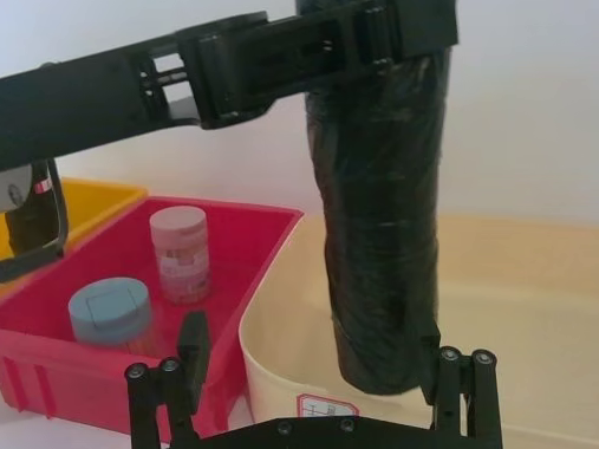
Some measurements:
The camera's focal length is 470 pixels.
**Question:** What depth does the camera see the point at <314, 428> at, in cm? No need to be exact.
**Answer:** 11 cm

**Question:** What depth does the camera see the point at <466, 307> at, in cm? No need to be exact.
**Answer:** 43 cm

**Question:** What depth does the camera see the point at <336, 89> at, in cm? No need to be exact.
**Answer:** 14 cm

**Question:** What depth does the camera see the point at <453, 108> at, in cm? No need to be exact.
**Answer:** 45 cm

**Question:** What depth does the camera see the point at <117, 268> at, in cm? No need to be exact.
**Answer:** 44 cm

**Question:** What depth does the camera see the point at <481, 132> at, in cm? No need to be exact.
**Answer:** 46 cm

